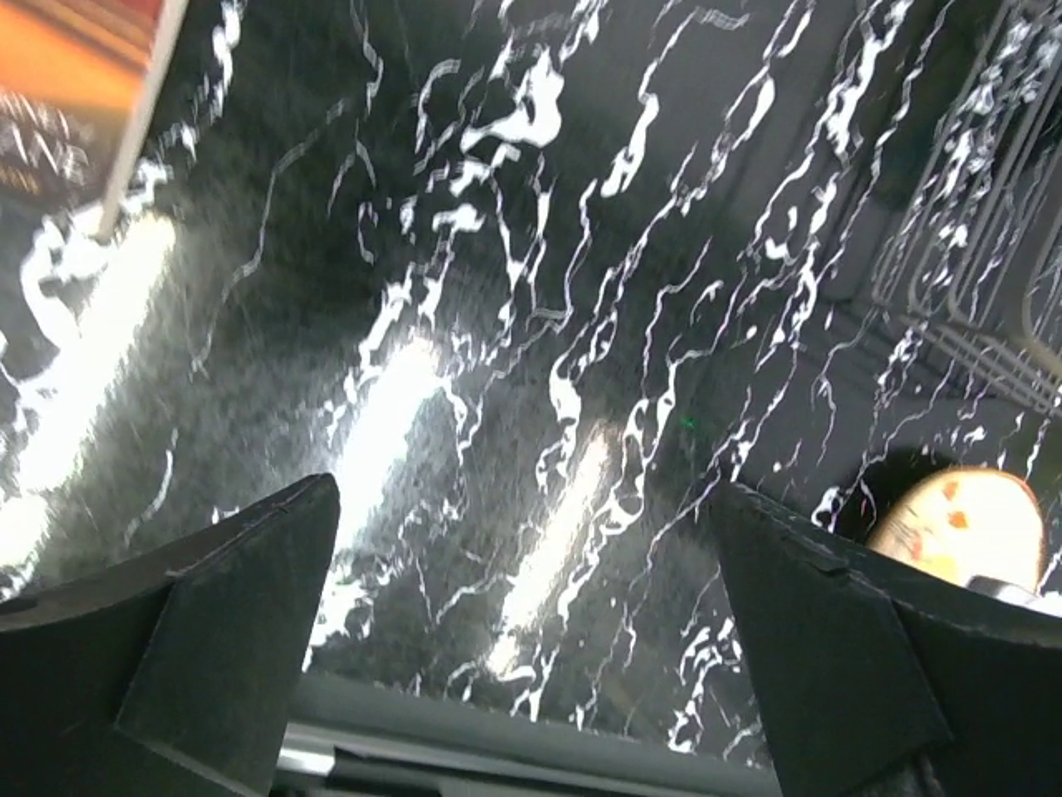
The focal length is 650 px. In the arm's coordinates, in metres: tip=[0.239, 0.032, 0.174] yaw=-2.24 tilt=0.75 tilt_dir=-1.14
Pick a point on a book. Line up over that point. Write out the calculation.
Book: pixel (83, 62)
Where the gripper would land: (387, 374)
Gap right in the image ≈ -0.102 m
Gap up in the image ≈ 0.114 m
Image right, in the arm's axes = (cos(yaw), sin(yaw)) = (cos(-2.24), sin(-2.24)) = (-0.620, -0.784)
Image up, in the arm's axes = (-sin(yaw), cos(yaw)) = (0.784, -0.620)
Move = gap right × image right + gap up × image up = -0.102 × (-0.620, -0.784) + 0.114 × (0.784, -0.620) = (0.153, 0.009) m
Goal = tip + move = (0.239, 0.032) + (0.153, 0.009) = (0.392, 0.041) m
Distance to move = √(0.153² + 0.009²) = 0.153 m
Lined up before moving (within 0.02 m)? 0.153 ≥ 0.02, so no
